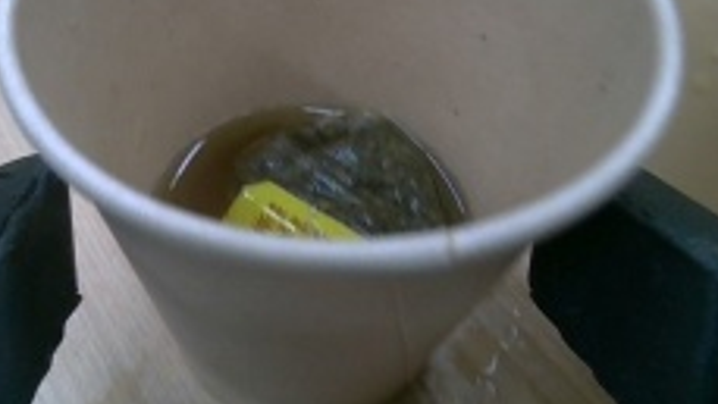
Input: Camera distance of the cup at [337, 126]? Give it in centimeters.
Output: 12.7cm.
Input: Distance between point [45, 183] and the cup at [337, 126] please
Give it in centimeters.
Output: They're about 6.0cm apart.
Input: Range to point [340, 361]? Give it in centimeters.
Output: I'd say 9.6cm.
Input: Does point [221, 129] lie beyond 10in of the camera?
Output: no
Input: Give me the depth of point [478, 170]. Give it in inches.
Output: Close to 4.4in.
